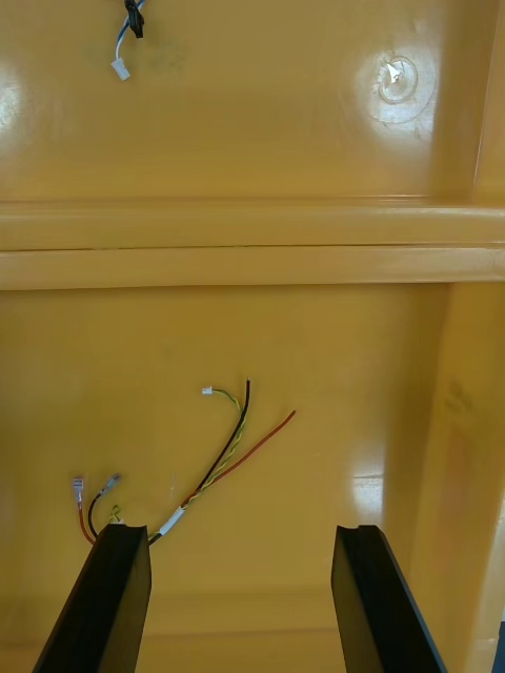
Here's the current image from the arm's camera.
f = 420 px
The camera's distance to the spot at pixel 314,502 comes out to 27.6 centimeters.
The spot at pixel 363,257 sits 16.6 centimeters from the camera.
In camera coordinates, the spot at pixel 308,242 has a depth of 16.4 centimeters.
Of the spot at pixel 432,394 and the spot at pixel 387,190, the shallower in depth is the spot at pixel 387,190.
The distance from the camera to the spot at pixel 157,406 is 25.0 centimeters.
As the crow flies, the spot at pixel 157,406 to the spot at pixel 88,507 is 8.7 centimeters.
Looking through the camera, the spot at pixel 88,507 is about 26.9 centimeters away.
